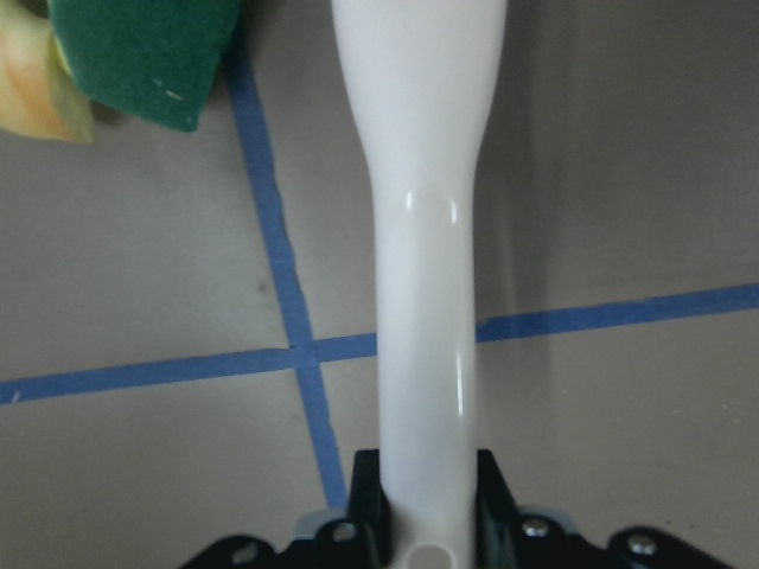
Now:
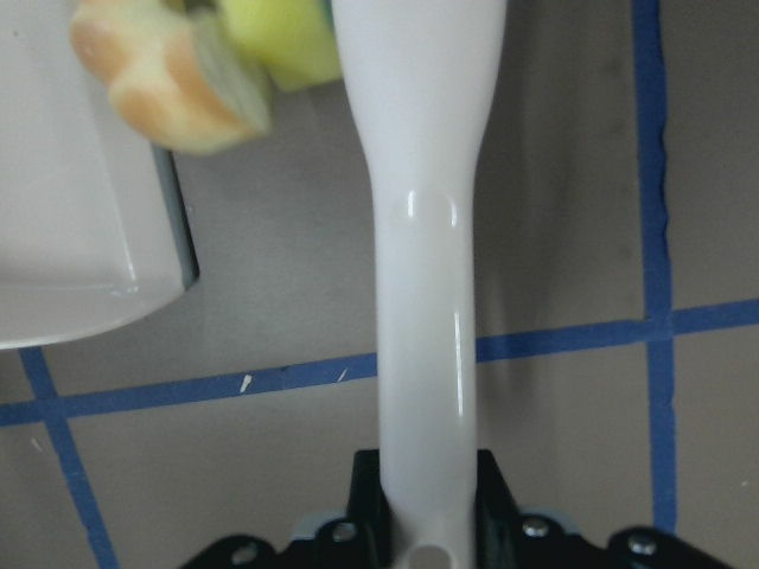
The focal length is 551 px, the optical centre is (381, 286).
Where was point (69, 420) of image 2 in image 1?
out of view
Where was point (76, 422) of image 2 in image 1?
out of view
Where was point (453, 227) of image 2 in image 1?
moved
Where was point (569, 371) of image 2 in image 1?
[239, 393]
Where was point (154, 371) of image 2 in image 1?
out of view
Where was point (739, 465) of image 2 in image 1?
hidden
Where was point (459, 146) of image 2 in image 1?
moved
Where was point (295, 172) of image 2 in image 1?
out of view
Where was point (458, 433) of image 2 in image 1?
moved
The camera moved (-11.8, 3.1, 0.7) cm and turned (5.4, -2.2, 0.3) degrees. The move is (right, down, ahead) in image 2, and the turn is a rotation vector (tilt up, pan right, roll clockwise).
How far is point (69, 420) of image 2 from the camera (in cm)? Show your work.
Match in image 1: out of view, so can't triangulate
Depth ≈ 22.5 cm
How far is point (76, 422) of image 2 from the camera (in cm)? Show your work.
Match in image 1: out of view, so can't triangulate
Depth ≈ 22.5 cm
